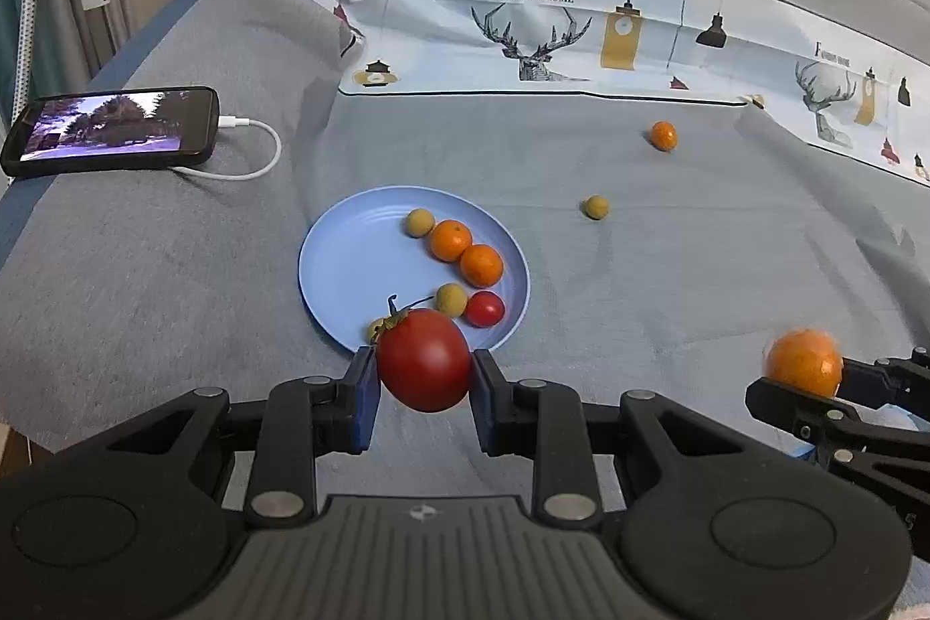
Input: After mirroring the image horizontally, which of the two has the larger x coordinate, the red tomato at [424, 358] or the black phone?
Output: the black phone
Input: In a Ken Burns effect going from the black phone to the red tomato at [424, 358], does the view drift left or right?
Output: right
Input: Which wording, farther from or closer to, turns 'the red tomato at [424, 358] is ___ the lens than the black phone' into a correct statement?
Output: closer to
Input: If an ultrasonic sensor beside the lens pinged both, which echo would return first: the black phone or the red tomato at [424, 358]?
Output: the red tomato
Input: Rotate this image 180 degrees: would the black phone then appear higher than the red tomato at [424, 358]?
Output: no
